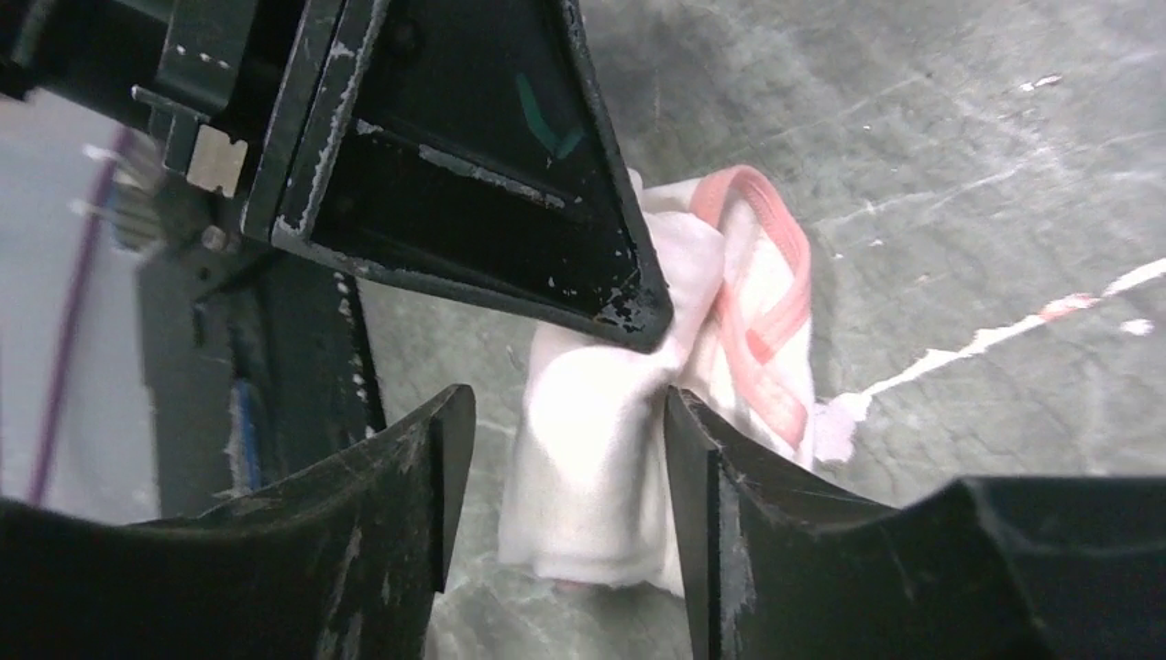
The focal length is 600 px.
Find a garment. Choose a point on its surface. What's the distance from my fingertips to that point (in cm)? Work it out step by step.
Where the fingertips would meet: at (570, 402), depth ≈ 14.9 cm
Garment: at (585, 525), depth ≈ 14.0 cm
Ahead = object depth − fingertip depth = 14.0 − 14.9 = -0.9 cm
Right of the fingertips ≈ 0.4 cm
Down from the fingertips ≈ 2.8 cm
Distance = √(ahead² + right² + down²) = √((-0.9)² + 0.4² + 2.8²) = 3.0 cm
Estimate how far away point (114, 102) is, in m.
0.111
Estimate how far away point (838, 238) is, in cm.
15.0
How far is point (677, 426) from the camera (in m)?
0.128
